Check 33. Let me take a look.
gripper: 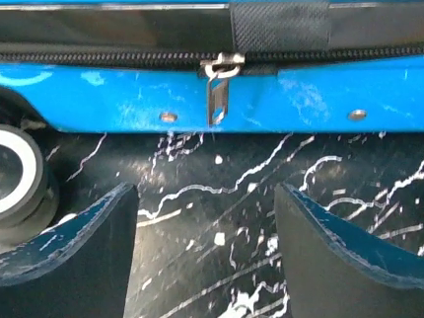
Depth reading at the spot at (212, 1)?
11.7 centimeters.
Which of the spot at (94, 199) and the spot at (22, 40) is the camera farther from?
The spot at (94, 199).
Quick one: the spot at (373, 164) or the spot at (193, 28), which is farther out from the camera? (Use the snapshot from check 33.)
The spot at (373, 164).
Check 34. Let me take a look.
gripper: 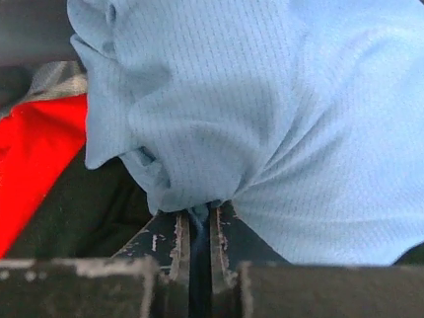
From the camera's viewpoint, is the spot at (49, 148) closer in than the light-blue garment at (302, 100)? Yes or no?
No.
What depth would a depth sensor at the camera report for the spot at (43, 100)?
17.6 centimeters.
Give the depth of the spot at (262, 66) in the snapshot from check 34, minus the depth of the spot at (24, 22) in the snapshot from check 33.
-2.1 centimeters.
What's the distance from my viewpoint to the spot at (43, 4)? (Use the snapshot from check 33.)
12.1 centimeters.
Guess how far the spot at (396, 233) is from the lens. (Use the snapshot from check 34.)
14.1 centimeters.
